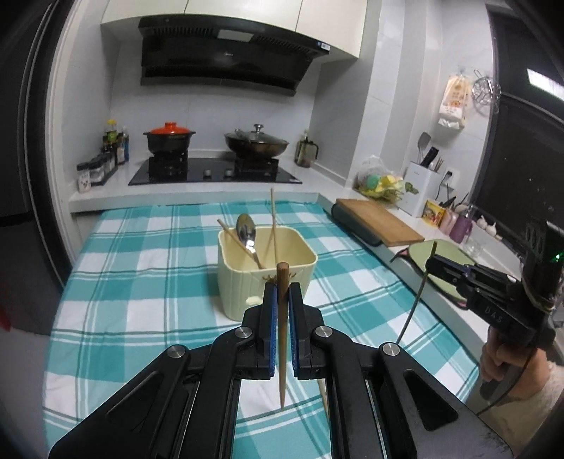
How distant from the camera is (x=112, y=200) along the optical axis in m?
0.58

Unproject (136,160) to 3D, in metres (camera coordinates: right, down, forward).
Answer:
(-0.798, -0.408, 0.973)

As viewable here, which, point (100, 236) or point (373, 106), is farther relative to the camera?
point (373, 106)

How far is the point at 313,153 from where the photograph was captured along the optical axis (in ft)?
4.16

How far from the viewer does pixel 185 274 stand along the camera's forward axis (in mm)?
447

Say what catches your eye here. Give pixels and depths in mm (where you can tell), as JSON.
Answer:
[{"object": "thin brown wooden chopstick", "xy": [282, 339]}, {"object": "teal checked tablecloth", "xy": [141, 282], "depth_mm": 391}]

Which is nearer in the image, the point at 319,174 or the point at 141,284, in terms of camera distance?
the point at 141,284

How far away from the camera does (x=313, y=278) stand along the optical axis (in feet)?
1.68

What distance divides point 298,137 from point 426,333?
1316 millimetres

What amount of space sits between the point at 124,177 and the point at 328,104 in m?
1.15

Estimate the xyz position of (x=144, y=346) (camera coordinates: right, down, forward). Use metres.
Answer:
(-0.226, 0.188, 0.275)

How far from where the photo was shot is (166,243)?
1.717 feet

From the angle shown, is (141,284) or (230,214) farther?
(230,214)

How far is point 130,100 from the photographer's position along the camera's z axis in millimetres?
816

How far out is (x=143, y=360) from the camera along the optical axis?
0.25 m

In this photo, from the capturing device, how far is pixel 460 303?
39.4 centimetres

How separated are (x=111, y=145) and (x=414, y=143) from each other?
1536 millimetres

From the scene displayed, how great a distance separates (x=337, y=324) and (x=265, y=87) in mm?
1275
